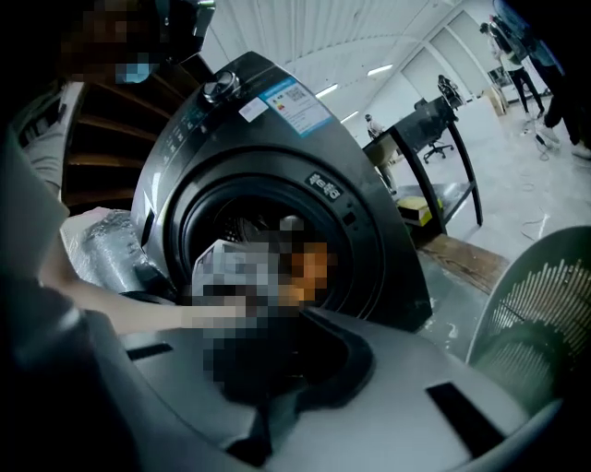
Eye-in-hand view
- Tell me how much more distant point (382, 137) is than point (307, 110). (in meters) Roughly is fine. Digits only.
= 0.32
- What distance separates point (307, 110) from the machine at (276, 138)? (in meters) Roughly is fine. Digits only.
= 0.07
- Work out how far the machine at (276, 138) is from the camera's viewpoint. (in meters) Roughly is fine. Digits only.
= 0.18
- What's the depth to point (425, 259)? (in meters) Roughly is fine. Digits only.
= 0.50
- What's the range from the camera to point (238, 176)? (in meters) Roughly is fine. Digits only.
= 0.21
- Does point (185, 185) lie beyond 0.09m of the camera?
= Yes.
